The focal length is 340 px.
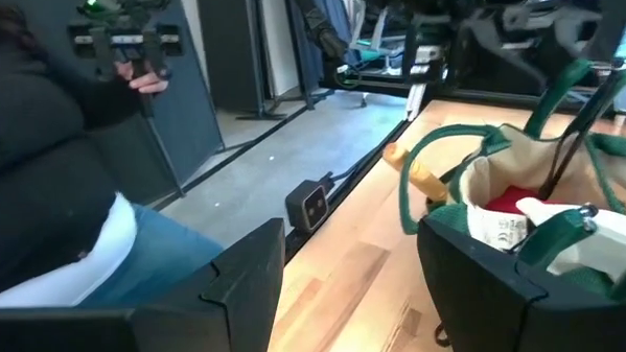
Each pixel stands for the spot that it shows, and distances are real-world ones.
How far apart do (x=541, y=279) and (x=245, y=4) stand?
9.866 ft

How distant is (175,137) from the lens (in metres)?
2.262

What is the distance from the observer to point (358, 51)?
314.3 centimetres

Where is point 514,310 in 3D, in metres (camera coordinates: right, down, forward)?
(0.037, 0.025, 0.060)

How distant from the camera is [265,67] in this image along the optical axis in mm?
3129

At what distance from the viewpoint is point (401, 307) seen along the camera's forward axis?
31.9 cm

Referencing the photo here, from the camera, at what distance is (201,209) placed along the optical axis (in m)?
2.083

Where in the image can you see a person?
(56, 172)

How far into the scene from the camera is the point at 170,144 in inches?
88.53

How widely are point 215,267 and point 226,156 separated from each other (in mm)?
2632

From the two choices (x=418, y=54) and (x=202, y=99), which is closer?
(x=418, y=54)

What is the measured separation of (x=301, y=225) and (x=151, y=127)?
6.542 ft

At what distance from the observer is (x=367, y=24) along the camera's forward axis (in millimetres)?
2716

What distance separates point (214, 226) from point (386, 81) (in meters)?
1.444

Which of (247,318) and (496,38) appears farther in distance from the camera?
(496,38)

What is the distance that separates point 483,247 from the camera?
80mm

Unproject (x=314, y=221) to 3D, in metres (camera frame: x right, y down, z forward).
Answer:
(0.002, 0.056, 0.412)

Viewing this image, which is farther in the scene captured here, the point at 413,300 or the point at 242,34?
the point at 242,34
